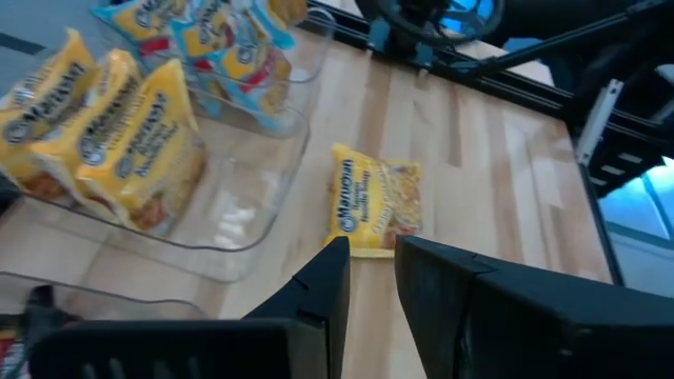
> In this wrist-camera image, is the black noodle packet located at (x=26, y=326) closer to the camera than the yellow packet located at (x=375, y=212) or farther from it?
A: closer B: farther
A: closer
> On screen, must the yellow packet located at (x=375, y=212) move down or up to reach the black noodle packet located at (x=26, y=326)?
A: up B: down
B: down
> Alignment check: must the black noodle packet located at (x=26, y=326) move left or right in the picture to be in line with the fixed gripper?
A: right B: left
A: right
